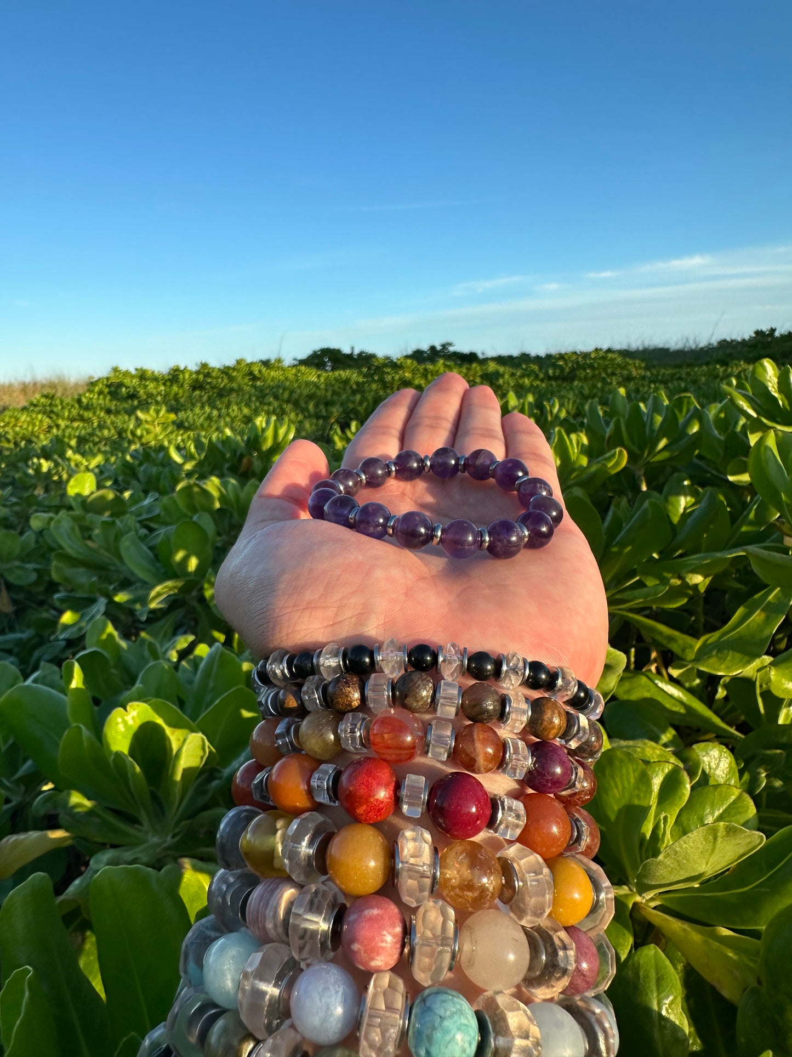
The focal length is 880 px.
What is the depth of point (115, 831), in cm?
19.7
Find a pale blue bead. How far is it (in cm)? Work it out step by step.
Pixel: (324, 1003)
Endpoints: (323, 1044), (326, 962)
Size in the image = sqrt((326 - 323)**2 + (1044 - 962)**2) = 82 px
True size ~ 1.2 cm
Depth = focal length * true size / size in the image = 880 * 1.2 / 82 = 12.9 cm
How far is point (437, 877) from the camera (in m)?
0.136
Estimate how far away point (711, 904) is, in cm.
15.4
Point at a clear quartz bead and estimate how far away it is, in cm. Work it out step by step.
Pixel: (267, 988)
Endpoints: (256, 1037), (278, 943)
Size in the image = sqrt((278 - 256)**2 + (1037 - 943)**2) = 97 px
True size ~ 1.4 cm
Depth = focal length * true size / size in the image = 880 * 1.4 / 97 = 12.7 cm
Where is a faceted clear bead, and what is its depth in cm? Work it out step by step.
Pixel: (316, 922)
Endpoints: (307, 963), (325, 880)
Size in the image = sqrt((325 - 307)**2 + (963 - 880)**2) = 85 px
True size ~ 1.3 cm
Depth = focal length * true size / size in the image = 880 * 1.3 / 85 = 13.5 cm
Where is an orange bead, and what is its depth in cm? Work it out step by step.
Pixel: (359, 859)
Endpoints: (356, 823), (361, 894)
Size in the image = sqrt((361 - 356)**2 + (894 - 823)**2) = 71 px
True size ~ 1.1 cm
Depth = focal length * true size / size in the image = 880 * 1.1 / 71 = 13.6 cm
